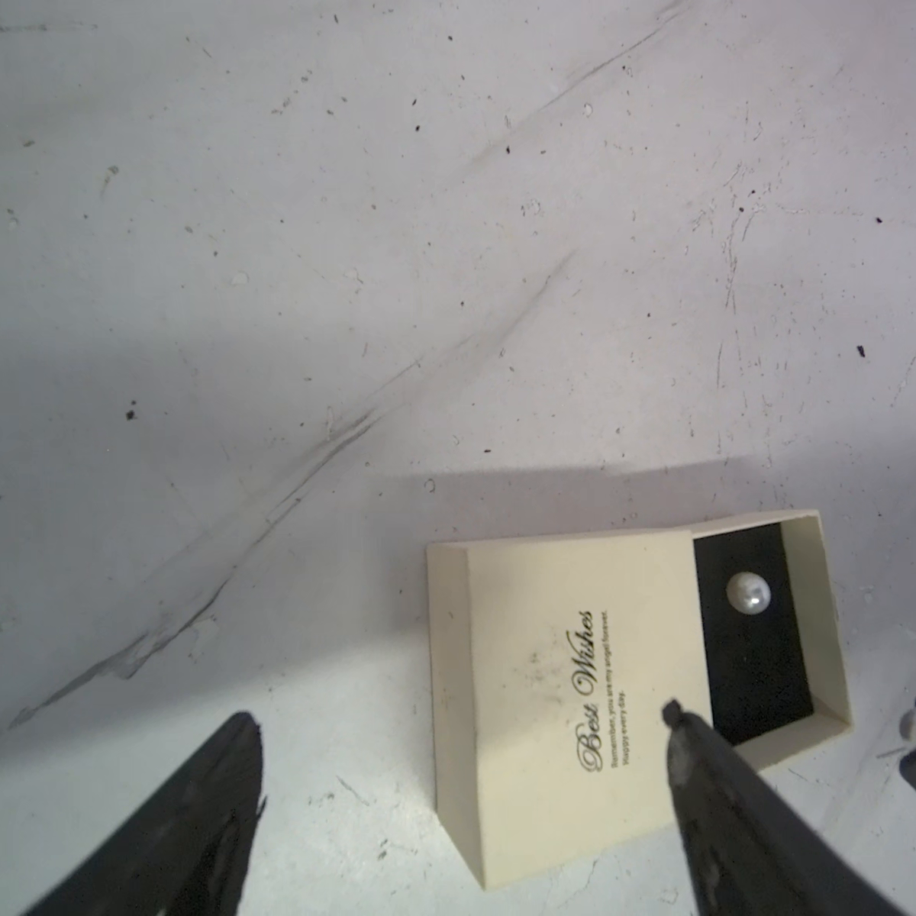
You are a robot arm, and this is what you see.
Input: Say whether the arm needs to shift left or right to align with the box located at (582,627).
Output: right
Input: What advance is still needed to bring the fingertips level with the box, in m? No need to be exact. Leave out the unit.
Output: 0.05
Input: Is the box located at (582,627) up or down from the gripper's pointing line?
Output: down
